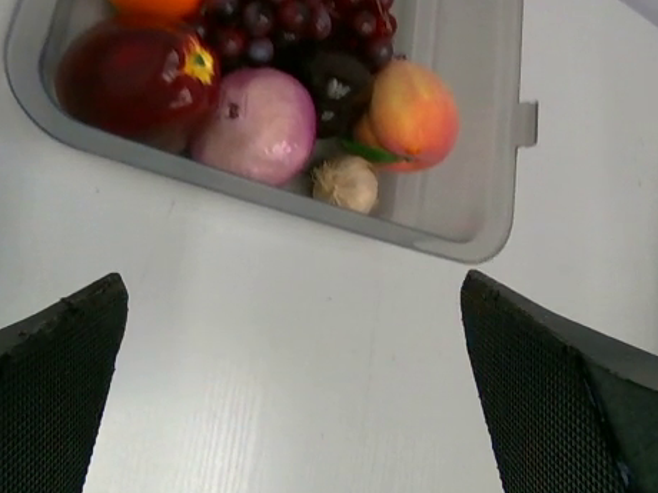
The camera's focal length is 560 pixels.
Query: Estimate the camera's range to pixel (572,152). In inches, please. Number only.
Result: 22.2
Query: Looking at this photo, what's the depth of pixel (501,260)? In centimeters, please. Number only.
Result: 49.0
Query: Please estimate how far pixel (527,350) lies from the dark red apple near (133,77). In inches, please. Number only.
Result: 8.8
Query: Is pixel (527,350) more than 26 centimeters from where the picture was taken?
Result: no
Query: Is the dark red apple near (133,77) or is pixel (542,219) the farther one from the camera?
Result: pixel (542,219)
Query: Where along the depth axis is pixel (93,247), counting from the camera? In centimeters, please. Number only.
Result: 31.4
